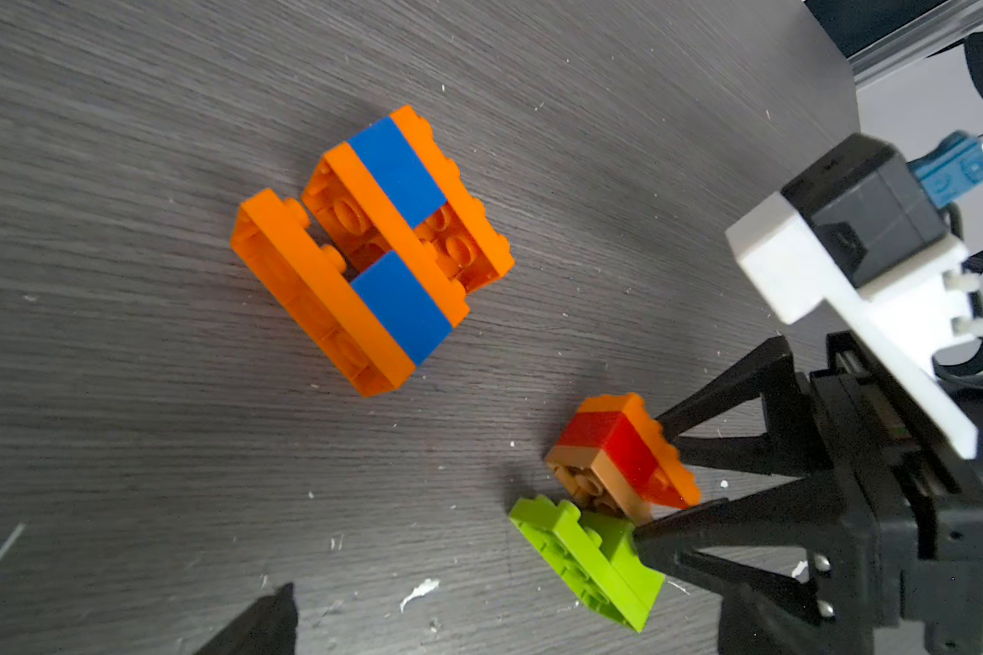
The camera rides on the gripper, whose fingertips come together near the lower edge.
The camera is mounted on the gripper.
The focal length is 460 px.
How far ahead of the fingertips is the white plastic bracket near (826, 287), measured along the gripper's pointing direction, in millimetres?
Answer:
65
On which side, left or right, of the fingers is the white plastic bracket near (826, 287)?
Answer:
right
